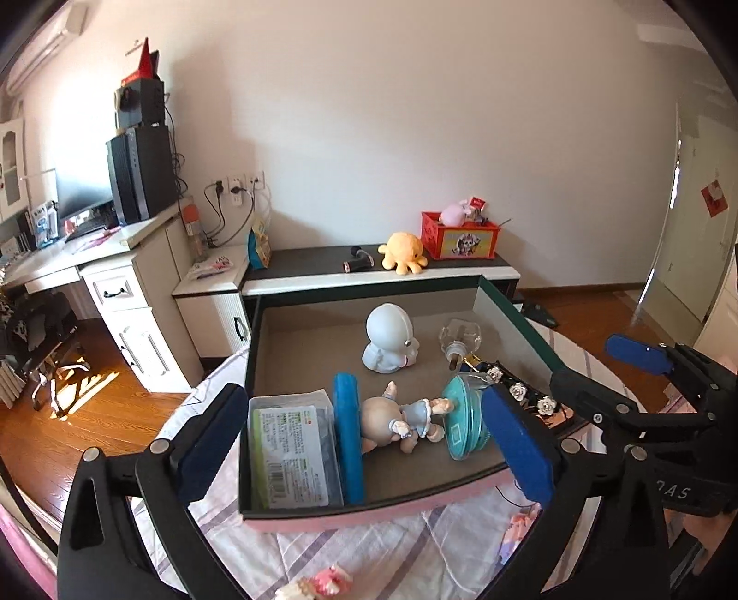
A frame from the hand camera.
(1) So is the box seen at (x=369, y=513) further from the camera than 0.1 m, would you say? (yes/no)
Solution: yes
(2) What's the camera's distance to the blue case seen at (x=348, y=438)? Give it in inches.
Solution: ~7.2 in
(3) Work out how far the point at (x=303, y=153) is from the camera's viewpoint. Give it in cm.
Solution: ~108.1 cm
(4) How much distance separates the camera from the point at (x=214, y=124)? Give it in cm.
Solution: ~92.8 cm
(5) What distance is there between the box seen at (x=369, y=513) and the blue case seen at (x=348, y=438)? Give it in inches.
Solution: ~2.3 in
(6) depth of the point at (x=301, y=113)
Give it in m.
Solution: ~0.984 m
